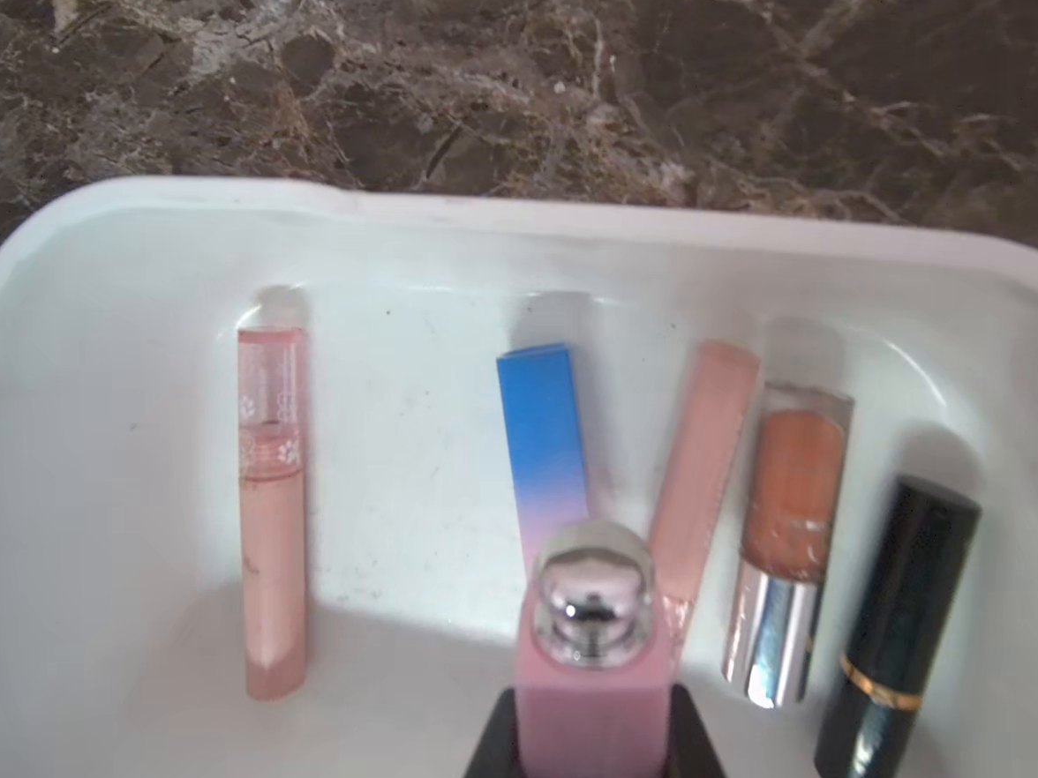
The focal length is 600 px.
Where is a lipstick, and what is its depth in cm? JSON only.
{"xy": [807, 415], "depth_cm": 14.8}
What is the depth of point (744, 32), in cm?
16.0
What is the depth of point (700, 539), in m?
0.16
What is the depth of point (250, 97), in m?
0.18
